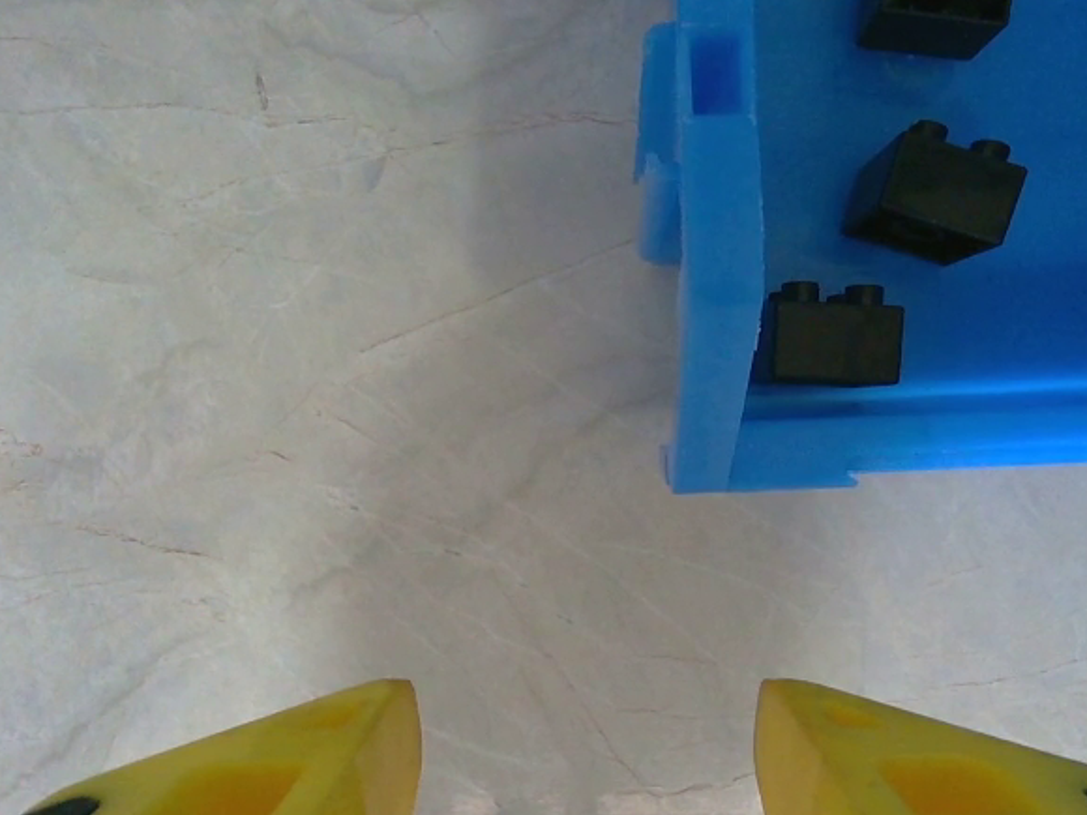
Give the depth of the black lego cube near (930, 197) relative to the camera. Give it in cm. Round it.
Answer: 18 cm
How wide do my fingers need to spread to hold the black lego cube near (930, 197) in cm? Round it.
Answer: 4 cm
From this vantage point, how far off is the blue bin near (1046, 351) in cm? Round it.
Answer: 21 cm
